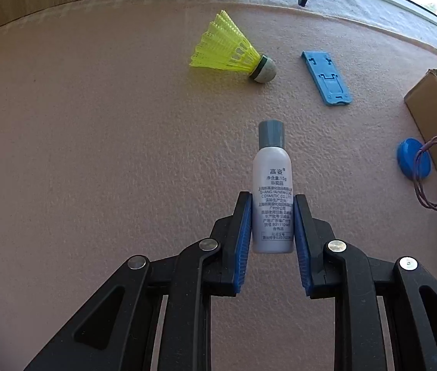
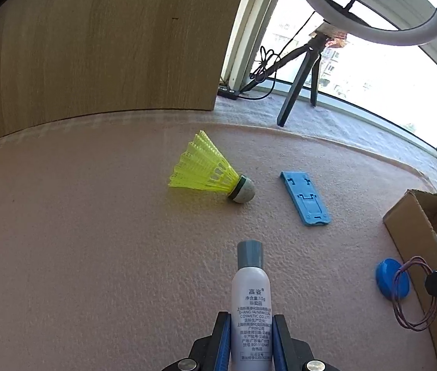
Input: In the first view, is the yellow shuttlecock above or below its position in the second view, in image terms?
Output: Above
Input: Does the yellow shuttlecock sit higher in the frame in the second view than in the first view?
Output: No
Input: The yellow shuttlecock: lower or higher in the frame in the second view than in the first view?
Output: Lower
